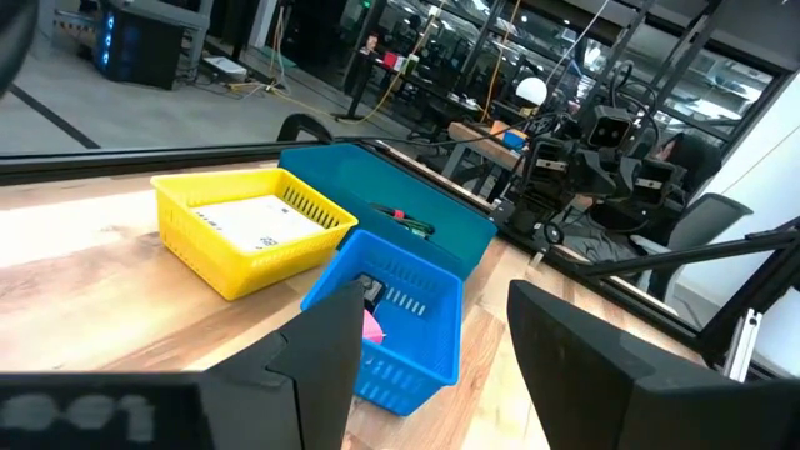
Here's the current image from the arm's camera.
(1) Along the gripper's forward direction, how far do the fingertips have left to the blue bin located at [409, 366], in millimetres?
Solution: approx. 118 millimetres
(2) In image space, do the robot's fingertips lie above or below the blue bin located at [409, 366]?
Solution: above
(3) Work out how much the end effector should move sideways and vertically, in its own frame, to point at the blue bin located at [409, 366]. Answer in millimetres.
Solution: 6 millimetres left and 116 millimetres down
